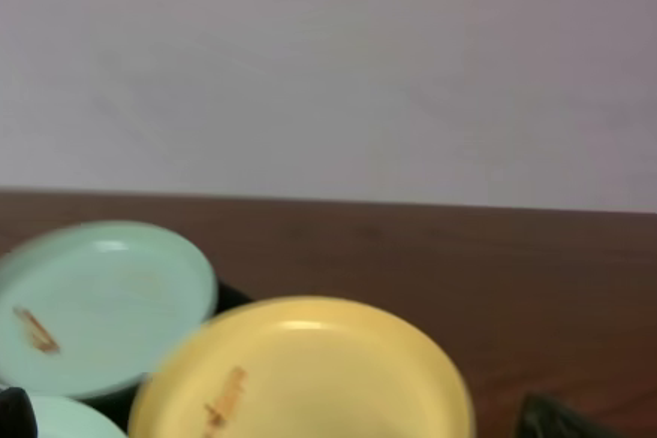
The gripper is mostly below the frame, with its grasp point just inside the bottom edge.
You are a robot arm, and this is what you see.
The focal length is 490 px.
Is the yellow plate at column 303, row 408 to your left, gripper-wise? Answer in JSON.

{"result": false}

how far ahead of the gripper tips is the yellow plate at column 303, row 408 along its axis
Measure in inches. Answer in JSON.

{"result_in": 6.3}

